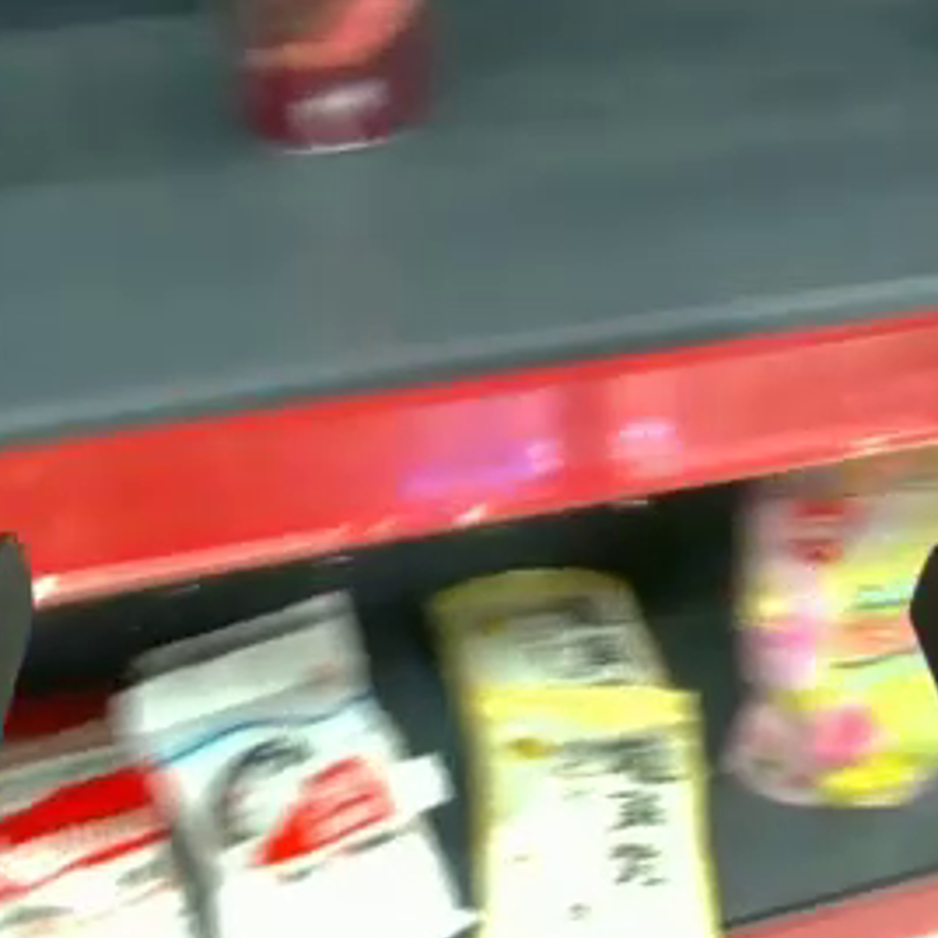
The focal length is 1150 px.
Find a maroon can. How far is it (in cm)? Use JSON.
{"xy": [320, 64], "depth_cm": 39.0}
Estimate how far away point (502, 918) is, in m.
0.630
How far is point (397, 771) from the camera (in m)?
0.675
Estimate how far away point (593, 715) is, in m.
0.724
